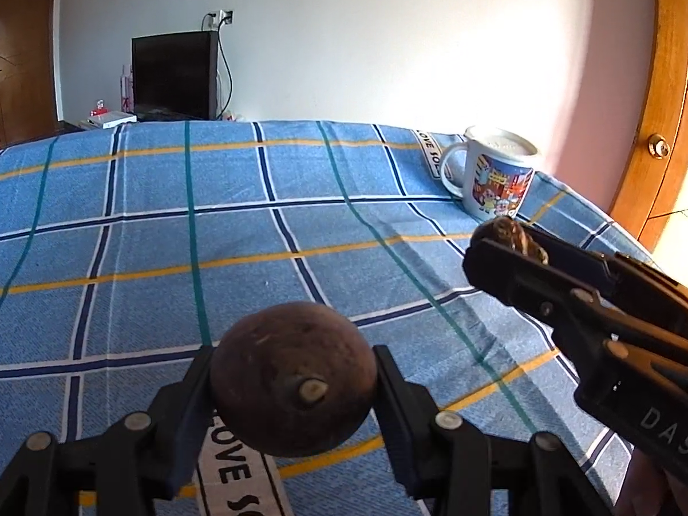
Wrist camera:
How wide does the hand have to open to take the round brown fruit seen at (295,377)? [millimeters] about 47 mm
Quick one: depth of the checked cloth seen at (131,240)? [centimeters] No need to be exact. about 27 cm
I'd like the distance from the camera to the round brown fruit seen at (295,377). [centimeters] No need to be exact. about 8 cm
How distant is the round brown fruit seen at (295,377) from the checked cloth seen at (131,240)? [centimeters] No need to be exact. about 23 cm
